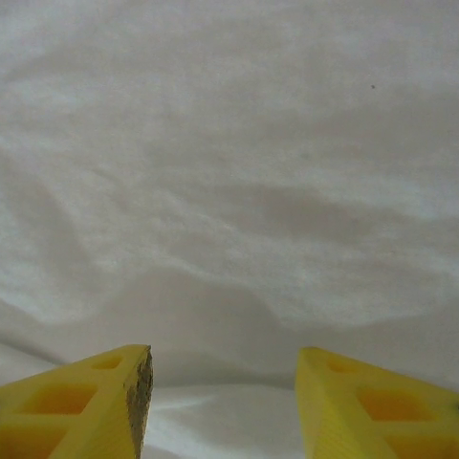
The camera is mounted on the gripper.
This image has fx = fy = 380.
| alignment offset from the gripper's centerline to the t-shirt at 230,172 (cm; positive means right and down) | [0.2, -3.2] |
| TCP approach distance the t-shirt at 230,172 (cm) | 5.4 |
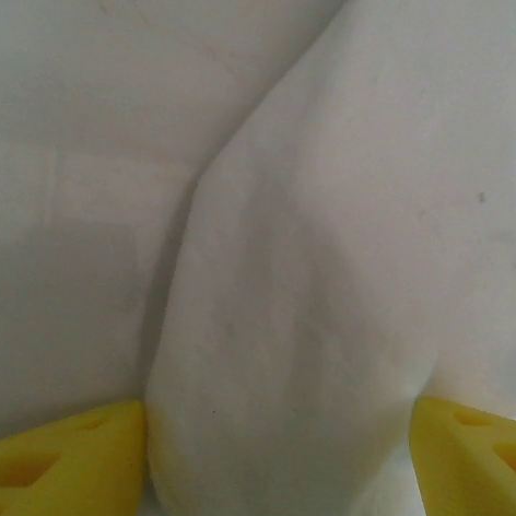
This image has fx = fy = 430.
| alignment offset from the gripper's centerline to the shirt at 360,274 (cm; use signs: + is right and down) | [1.9, -2.6] |
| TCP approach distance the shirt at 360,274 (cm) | 2.0 |
